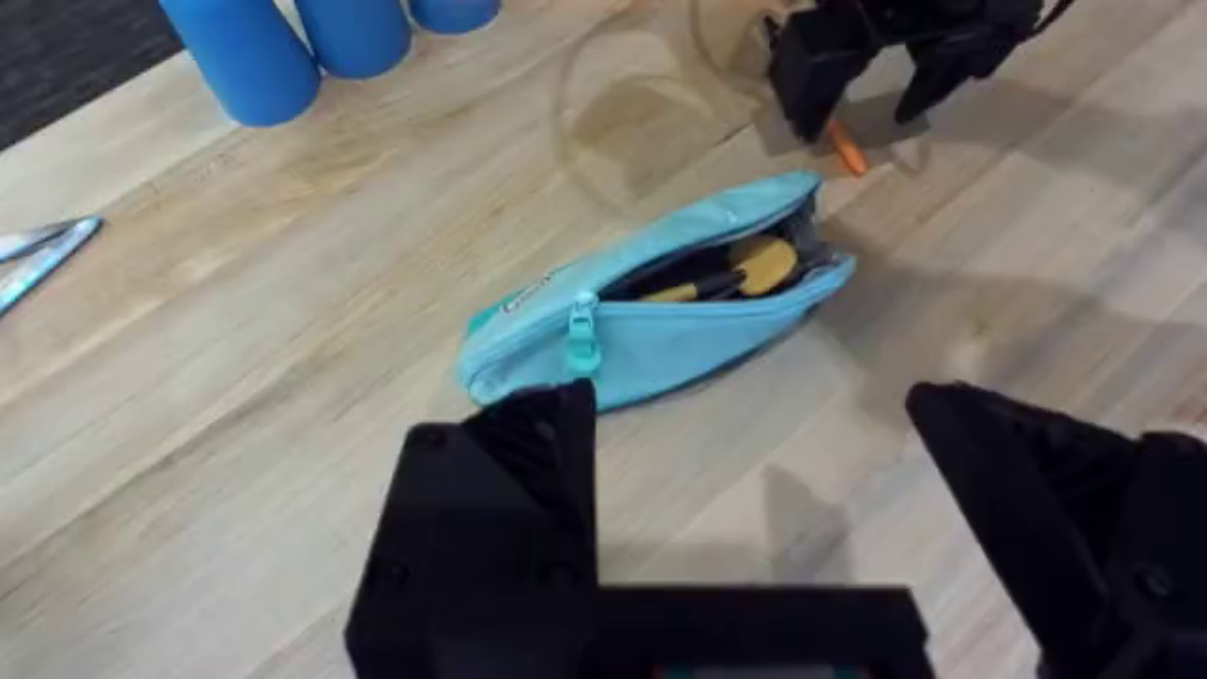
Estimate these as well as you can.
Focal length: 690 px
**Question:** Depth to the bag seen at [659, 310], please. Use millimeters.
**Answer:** Maybe 365 mm.

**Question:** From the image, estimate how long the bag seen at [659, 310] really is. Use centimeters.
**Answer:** Best guess, 23.2 cm.

